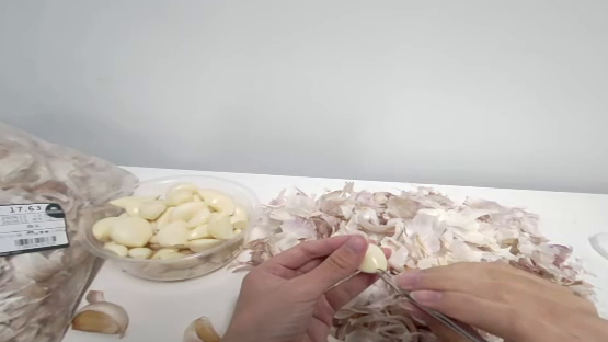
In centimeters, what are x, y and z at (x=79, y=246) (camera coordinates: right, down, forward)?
(-16.5, 7.6, 29.6)

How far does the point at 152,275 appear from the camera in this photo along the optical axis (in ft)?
1.033

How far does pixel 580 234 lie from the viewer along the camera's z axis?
0.387 m

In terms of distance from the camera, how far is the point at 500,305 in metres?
0.125

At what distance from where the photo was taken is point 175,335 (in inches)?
11.34

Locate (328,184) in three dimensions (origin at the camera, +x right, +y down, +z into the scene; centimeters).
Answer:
(3.7, 2.4, 47.3)

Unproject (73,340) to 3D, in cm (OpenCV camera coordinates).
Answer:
(-16.2, 16.3, 28.4)

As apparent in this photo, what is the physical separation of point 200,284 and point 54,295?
0.099 metres

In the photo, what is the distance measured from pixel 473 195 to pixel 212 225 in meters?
0.355

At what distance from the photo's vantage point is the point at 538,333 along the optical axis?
0.375ft

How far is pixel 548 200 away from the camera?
461mm

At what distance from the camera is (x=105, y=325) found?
0.930 feet

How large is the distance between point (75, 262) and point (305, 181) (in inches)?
10.18

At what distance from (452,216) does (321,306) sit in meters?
0.165

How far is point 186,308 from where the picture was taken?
0.312 metres

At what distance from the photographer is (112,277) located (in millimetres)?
334
